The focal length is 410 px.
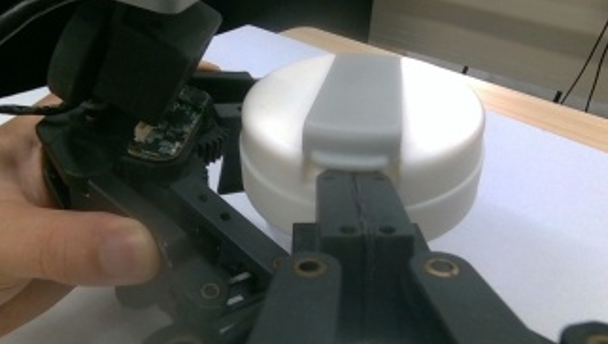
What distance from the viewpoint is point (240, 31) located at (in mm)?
548

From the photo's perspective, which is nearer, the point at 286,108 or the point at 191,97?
the point at 286,108

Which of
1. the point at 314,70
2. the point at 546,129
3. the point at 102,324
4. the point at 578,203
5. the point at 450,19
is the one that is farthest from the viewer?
the point at 450,19

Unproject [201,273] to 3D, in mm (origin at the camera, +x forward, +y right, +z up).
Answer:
(108, -27, -26)

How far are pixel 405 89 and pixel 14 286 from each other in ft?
0.442

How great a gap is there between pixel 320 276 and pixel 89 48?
0.090 metres

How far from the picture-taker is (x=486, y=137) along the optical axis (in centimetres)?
32.3

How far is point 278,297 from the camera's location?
0.199ft

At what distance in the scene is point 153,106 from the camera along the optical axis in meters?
0.120

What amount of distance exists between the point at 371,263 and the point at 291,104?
56 millimetres

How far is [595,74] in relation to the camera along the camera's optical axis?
1.207 metres

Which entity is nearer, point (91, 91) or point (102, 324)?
point (91, 91)

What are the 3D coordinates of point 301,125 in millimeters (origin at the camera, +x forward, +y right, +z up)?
(105, -1, 12)

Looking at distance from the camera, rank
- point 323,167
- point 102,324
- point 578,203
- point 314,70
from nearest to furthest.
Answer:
point 323,167
point 314,70
point 102,324
point 578,203

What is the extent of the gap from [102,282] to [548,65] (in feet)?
4.853

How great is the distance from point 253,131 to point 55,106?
76 millimetres

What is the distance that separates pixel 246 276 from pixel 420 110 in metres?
0.067

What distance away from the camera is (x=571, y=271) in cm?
21.4

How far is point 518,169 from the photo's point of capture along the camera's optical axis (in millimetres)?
288

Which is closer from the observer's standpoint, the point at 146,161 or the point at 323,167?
the point at 323,167

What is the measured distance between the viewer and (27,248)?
4.40 inches

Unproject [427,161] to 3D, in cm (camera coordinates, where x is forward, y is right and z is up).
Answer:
(9.3, 2.8, 0.2)

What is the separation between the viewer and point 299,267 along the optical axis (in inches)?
2.71
